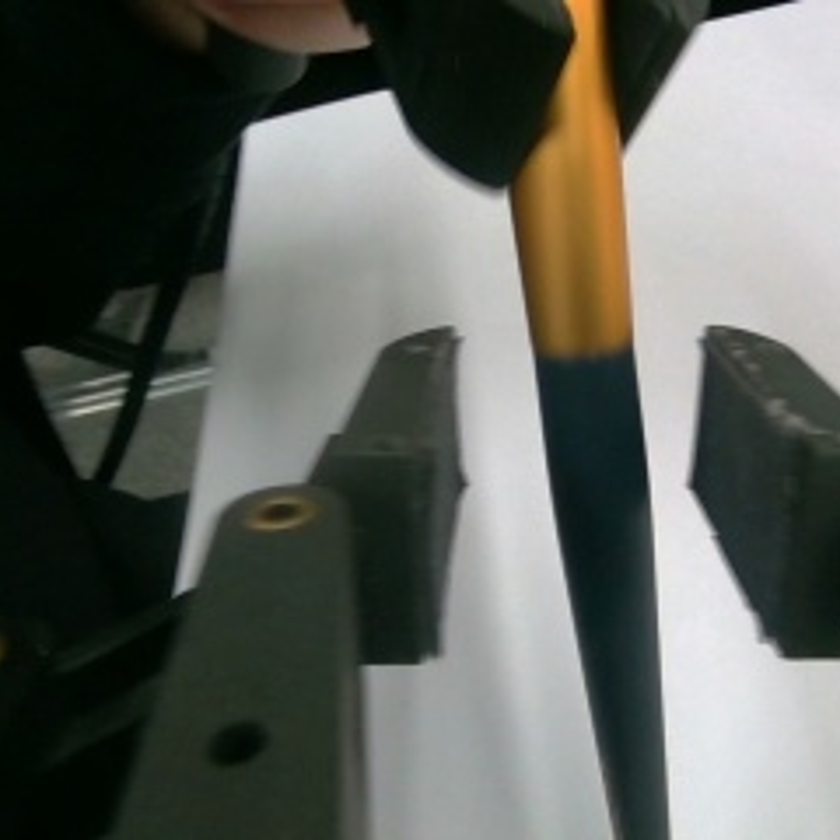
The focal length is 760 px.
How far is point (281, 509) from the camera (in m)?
0.073
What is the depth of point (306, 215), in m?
0.358
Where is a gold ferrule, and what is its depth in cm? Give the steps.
Pixel: (568, 187)
Endpoints: (517, 184), (622, 176)
Size in the image = sqrt((622 - 517)^2 + (184 - 176)^2) = 105 px
Actual size: about 1.2 cm
Distance from the camera = focal length * actual size / size in the image = 760 * 1.2 / 105 = 8.7 cm
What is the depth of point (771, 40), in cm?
40.2
